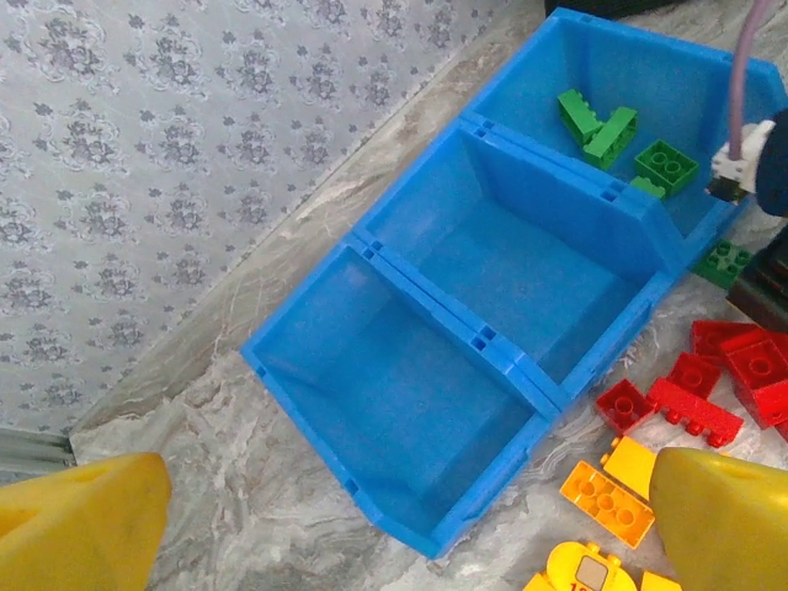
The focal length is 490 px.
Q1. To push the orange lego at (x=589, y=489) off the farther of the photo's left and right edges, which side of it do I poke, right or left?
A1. right

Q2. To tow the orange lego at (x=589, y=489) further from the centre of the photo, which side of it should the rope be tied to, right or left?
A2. right

